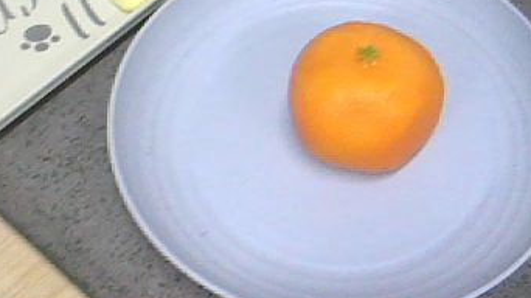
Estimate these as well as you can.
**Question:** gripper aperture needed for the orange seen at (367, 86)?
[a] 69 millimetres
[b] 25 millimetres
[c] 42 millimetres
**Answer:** a

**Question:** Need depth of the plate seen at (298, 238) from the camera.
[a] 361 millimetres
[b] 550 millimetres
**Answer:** a

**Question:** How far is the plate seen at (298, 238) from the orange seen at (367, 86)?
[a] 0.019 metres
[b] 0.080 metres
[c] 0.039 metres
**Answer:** b

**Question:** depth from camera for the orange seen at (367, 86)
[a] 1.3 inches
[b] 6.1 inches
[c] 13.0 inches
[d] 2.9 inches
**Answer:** c

